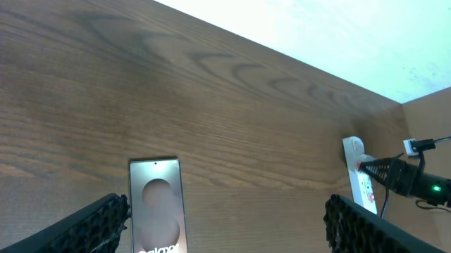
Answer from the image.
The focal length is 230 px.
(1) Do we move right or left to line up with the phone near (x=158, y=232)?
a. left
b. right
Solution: a
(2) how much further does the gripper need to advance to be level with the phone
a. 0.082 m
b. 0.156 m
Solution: b
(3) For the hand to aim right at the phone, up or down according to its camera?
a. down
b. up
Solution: a
